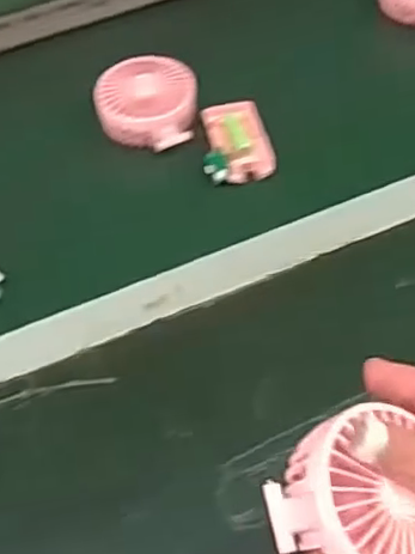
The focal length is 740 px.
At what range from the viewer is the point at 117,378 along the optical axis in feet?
1.767

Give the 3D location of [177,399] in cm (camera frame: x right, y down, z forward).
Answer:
(-2.2, 8.8, 53.3)

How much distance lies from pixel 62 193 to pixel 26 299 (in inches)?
4.47

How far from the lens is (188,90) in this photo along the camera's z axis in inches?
27.42

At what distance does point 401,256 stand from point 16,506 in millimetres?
346

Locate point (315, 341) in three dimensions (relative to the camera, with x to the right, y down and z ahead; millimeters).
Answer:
(78, 48, 548)

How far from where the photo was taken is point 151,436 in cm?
52.3

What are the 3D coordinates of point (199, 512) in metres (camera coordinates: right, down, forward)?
(-0.006, 0.158, 0.494)

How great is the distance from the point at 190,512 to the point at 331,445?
0.185 meters

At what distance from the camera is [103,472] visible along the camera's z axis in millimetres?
508

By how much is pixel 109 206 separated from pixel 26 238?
90 millimetres

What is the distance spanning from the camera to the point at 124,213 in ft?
2.488

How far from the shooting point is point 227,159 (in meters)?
0.662

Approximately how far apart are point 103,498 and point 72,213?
1.102 feet

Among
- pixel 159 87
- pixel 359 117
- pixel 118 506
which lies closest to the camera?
pixel 118 506

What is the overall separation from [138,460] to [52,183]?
339mm

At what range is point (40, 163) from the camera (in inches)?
29.32

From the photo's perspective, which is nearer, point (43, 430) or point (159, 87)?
point (43, 430)

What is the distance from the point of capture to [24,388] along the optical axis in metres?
0.538

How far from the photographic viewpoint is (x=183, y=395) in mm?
534

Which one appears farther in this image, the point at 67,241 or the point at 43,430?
the point at 67,241

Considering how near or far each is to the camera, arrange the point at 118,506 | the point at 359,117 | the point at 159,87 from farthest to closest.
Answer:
the point at 359,117
the point at 159,87
the point at 118,506

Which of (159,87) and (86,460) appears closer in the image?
(86,460)
